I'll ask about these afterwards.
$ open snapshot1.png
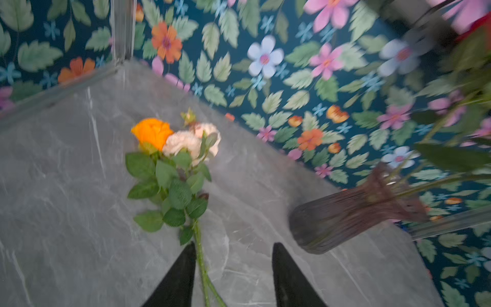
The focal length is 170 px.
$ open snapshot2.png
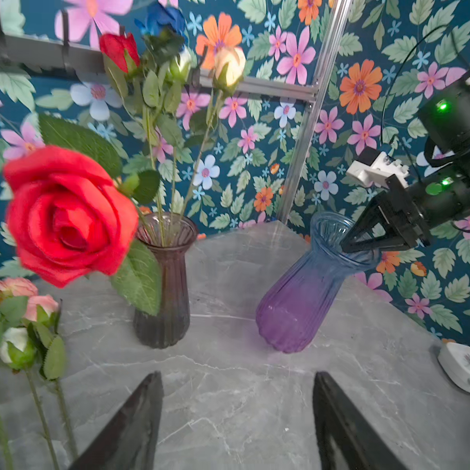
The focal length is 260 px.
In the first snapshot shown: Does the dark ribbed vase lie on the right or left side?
right
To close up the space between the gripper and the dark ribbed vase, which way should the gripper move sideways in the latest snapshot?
left
